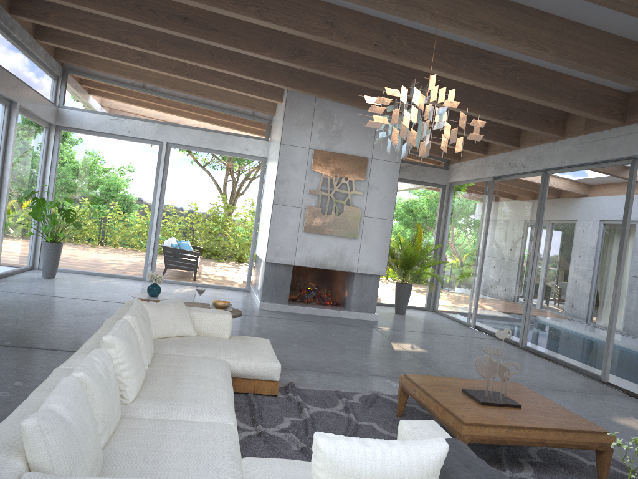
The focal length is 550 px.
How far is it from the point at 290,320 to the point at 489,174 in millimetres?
4533

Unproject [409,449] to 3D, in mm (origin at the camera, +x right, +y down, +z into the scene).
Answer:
(319, 744, 1960)

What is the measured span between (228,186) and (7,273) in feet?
13.5

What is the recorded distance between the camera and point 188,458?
2.42 meters

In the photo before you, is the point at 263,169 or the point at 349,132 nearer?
the point at 349,132

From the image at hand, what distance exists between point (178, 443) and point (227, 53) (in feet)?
21.8

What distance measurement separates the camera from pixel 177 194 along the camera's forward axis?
1068 centimetres

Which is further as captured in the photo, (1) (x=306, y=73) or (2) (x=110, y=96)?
(2) (x=110, y=96)

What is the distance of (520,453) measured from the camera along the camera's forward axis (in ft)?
12.7

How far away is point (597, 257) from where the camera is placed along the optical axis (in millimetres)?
7101

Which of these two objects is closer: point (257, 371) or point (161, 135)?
point (257, 371)

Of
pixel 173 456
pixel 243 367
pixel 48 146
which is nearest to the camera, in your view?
pixel 173 456

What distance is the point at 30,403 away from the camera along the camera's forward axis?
2250 millimetres

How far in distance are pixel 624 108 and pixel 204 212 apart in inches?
287

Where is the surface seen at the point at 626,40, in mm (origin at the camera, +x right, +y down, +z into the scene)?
(2964, -1919, 5327)

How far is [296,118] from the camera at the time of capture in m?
8.90

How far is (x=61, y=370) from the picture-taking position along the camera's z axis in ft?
8.94

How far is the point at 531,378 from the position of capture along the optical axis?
6410 millimetres

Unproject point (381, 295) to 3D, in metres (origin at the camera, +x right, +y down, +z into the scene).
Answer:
(1.31, 1.16, 11.54)

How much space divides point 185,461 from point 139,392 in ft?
3.02

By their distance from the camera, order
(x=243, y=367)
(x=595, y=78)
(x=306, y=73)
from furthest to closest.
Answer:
(x=306, y=73), (x=595, y=78), (x=243, y=367)

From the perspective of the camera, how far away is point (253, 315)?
8225mm

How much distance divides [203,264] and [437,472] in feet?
30.4
